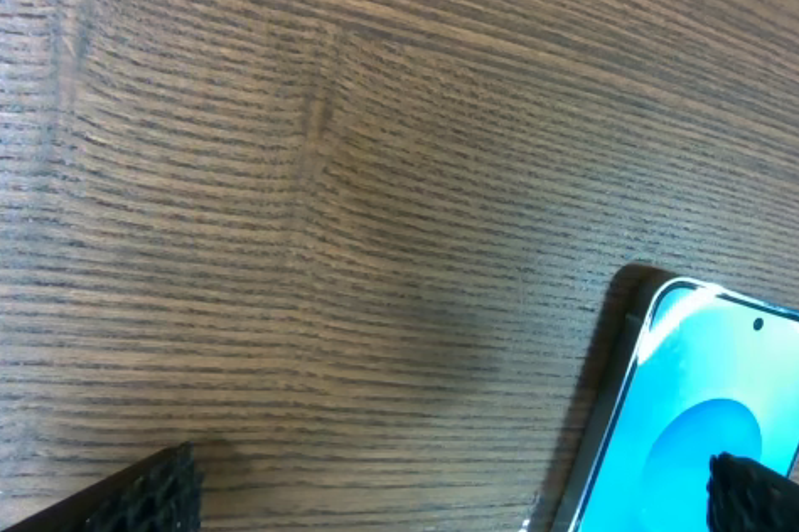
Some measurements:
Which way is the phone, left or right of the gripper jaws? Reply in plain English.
Right, no doubt.
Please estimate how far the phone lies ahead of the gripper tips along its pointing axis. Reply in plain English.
Something like 4.3 cm.
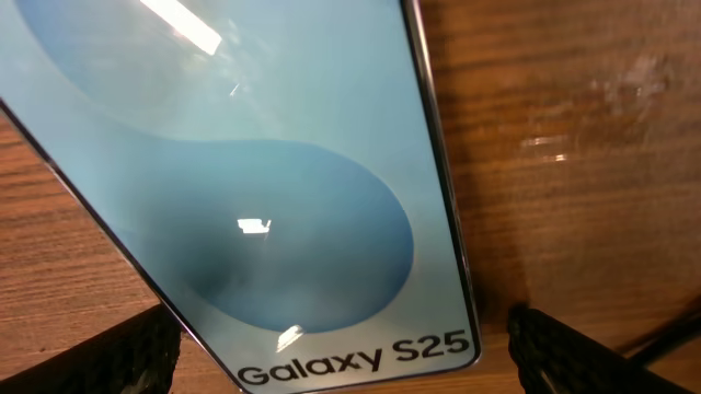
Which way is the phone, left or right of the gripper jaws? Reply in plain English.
Left, no doubt.
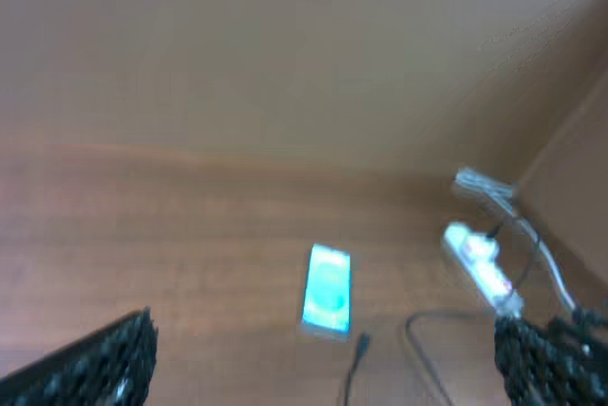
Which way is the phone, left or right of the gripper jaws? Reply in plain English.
Left, no doubt.
